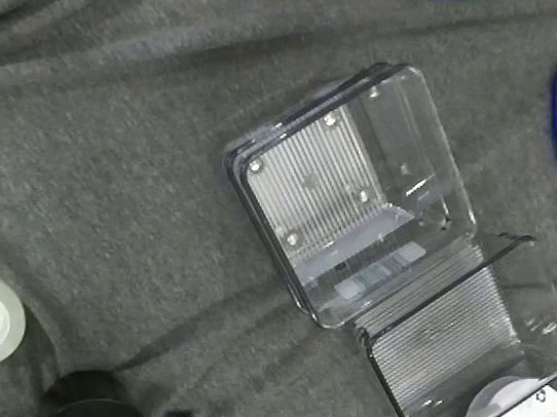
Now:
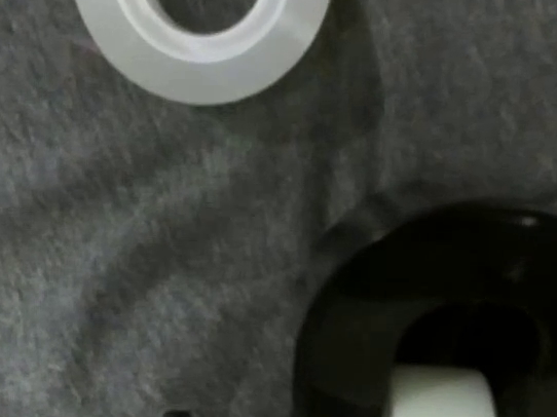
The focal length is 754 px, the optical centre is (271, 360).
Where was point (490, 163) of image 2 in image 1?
[102, 358]
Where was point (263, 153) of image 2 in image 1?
[11, 372]
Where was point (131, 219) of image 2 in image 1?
out of view
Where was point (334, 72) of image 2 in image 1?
[33, 337]
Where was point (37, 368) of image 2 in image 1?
out of view
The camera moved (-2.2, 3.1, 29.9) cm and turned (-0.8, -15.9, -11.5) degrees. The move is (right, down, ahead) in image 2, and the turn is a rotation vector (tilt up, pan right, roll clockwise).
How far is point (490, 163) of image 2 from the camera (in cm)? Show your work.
Match in image 1: (102, 358)
Lens distortion: small
Corrected for the turn = (102, 358) rotated by (0.8, 15.9, 11.5) degrees = (317, 335)
Parallax in x = 317 - 490 = -173 px
Pixels from centre = 317 - 271 = 46 px
Depth = (focal length × move right - pixels from centre × move ahead) / parallax = (754 × (-2.2) - 46 × 29.9) / (-173) = (-1658.8 - 1375.4) / (-173) = -3034.2 / (-173) = 17.5 cm
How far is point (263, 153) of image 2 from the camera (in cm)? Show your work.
Match in image 1: (11, 372)
Lens distortion: small
Corrected for the turn = (11, 372) rotated by (0.8, 15.9, 11.5) degrees = (232, 332)
Parallax in y = 332 - 153 = 179 px
Pixels from centre = 332 - 360 = -28 px
Depth = (focal length × move down - pixels from centre × move ahead) / parallax = (754 × 3.1 - (-28) × 29.9) / 179 = (2337.4 - (-837.2)) / 179 = 3174.6 / 179 = 17.7 cm
